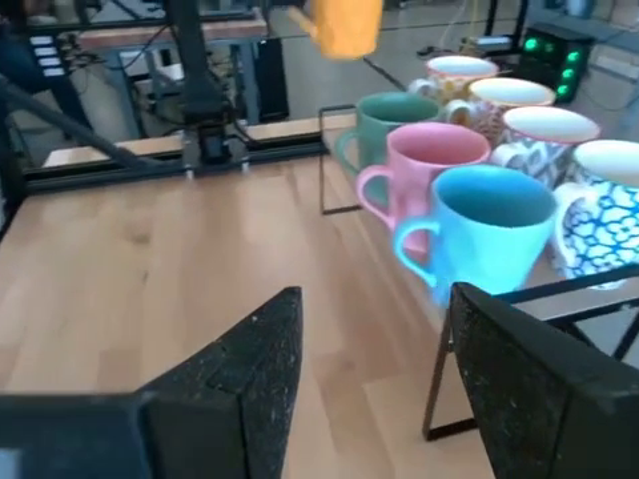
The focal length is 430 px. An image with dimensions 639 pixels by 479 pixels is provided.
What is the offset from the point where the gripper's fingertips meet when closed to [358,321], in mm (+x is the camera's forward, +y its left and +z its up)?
(431, -36, -83)

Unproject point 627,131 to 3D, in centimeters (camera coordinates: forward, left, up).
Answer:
(276.8, -202.3, 71.2)

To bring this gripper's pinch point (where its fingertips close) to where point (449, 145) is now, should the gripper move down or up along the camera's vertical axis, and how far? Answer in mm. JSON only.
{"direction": "up", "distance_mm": 105}

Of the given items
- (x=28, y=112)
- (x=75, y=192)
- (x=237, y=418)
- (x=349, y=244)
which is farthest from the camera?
(x=75, y=192)

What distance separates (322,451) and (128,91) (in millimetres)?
2089

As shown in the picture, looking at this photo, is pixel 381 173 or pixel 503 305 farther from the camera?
pixel 381 173

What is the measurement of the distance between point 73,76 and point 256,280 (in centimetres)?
231.3

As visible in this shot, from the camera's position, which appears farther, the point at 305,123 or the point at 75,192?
the point at 305,123

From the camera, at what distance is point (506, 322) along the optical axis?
0.08m

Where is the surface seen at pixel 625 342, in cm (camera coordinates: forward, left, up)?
(39.3, -28.5, -9.6)

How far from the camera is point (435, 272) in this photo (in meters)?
0.34

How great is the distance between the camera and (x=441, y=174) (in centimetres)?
33.1

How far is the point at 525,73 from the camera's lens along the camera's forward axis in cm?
351.1

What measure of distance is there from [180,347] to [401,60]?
12.016 ft

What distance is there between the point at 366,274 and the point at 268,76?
7.674 ft

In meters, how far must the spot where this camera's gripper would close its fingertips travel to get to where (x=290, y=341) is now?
0.03

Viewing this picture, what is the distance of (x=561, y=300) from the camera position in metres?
0.33

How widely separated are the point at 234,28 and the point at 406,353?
1948 millimetres

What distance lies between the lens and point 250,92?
7.666 feet

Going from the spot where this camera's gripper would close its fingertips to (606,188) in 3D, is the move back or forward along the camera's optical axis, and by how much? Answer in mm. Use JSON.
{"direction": "forward", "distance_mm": 198}

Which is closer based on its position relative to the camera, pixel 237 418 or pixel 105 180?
pixel 237 418

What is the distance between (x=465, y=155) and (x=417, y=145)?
44 millimetres

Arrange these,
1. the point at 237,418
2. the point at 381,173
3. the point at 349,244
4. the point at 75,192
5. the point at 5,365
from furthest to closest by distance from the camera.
the point at 75,192 → the point at 349,244 → the point at 5,365 → the point at 381,173 → the point at 237,418

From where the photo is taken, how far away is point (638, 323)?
0.38 meters

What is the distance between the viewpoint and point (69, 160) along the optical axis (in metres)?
0.89

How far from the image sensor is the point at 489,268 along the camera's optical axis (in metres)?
0.30

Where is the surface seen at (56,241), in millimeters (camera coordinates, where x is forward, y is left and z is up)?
(687, 412, -3)
